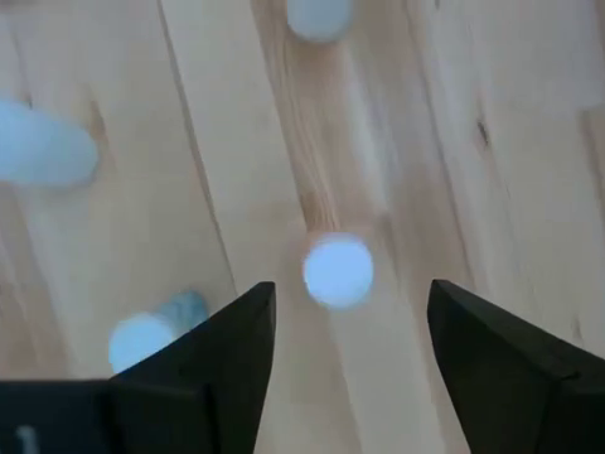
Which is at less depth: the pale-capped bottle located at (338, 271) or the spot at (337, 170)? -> pale-capped bottle located at (338, 271)
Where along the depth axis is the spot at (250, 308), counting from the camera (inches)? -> 3.5
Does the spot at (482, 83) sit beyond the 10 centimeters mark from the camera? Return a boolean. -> True
